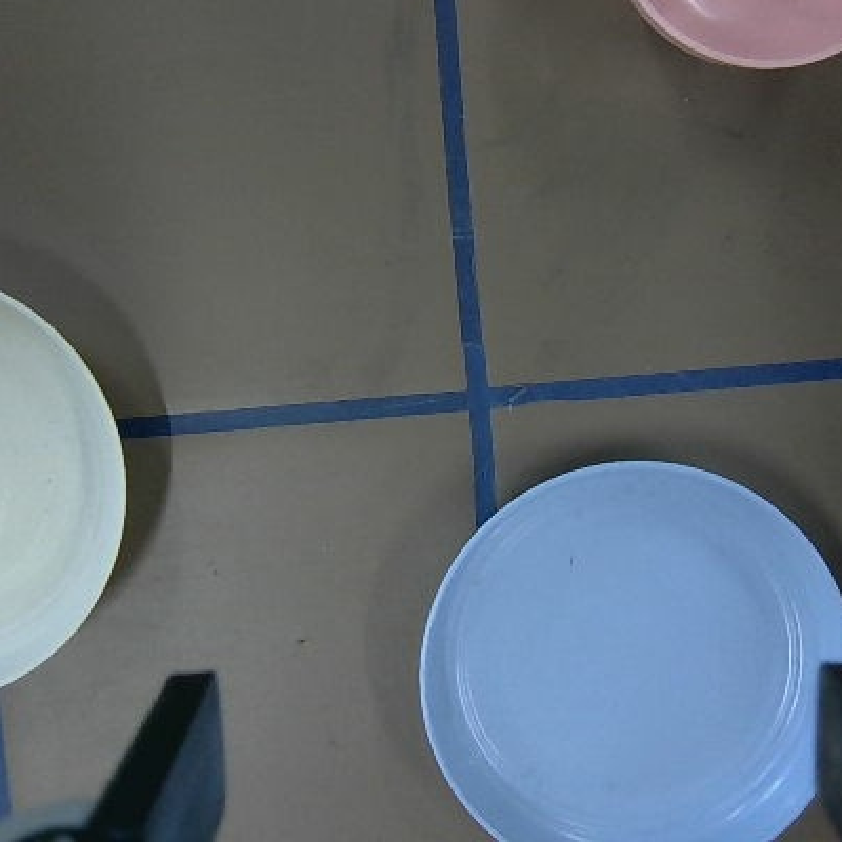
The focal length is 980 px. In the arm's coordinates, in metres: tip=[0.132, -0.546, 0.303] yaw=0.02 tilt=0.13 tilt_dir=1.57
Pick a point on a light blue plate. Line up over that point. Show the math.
Light blue plate: pixel (636, 655)
Spot straight below the gripper: (467, 467)
Gap right in the picture ~ 0.080 m
Gap up in the picture ~ -0.094 m
Picture right, in the arm's axes = (cos(yaw), sin(yaw)) = (cos(0.02), sin(0.02)) = (1.000, 0.020)
Picture up, in the arm's axes = (-sin(yaw), cos(yaw)) = (-0.020, 1.000)
Move = gap right * picture right + gap up * picture up = 0.080 * (1.000, 0.020) + (-0.094) * (-0.020, 1.000) = (0.082, -0.092) m
Goal = tip + move = (0.132, -0.546) + (0.082, -0.092) = (0.214, -0.638) m
Distance to move = sqrt(0.082**2 + (-0.092)**2) = 0.123 m
Lined up to begin with (within 0.02 m)? 0.123 >= 0.02, so no
